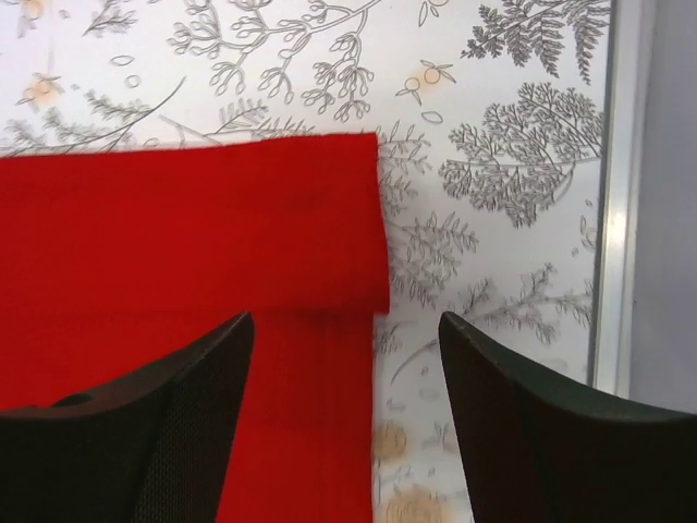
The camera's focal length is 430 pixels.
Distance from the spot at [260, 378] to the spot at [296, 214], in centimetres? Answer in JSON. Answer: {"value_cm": 7.8}
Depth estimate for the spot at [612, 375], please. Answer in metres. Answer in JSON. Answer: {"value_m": 0.185}
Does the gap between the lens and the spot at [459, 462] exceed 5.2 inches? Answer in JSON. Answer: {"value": true}
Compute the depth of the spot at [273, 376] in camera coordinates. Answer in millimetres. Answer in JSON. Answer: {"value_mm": 199}
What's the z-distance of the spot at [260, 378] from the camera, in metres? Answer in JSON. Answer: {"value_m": 0.200}
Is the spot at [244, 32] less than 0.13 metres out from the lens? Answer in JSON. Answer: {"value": false}
